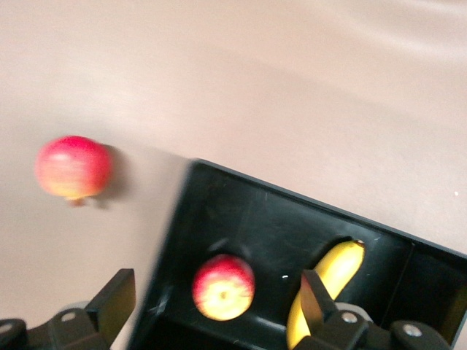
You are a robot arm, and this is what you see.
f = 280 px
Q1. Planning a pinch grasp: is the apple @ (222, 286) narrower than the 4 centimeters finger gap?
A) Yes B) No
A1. B) No

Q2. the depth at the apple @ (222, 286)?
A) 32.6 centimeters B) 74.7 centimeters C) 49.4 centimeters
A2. A) 32.6 centimeters

